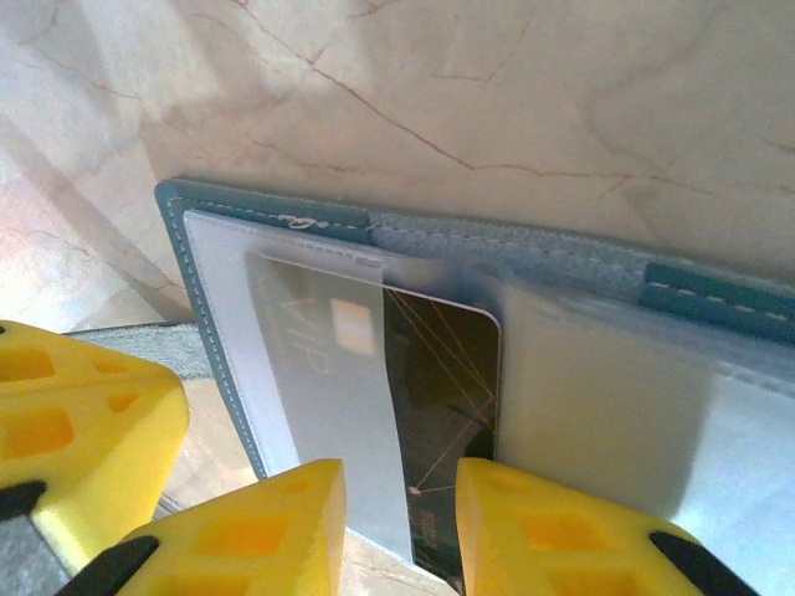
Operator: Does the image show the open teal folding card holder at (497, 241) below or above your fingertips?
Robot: Above
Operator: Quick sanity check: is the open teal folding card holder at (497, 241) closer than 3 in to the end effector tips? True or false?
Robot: True
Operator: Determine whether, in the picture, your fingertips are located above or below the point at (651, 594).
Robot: Above
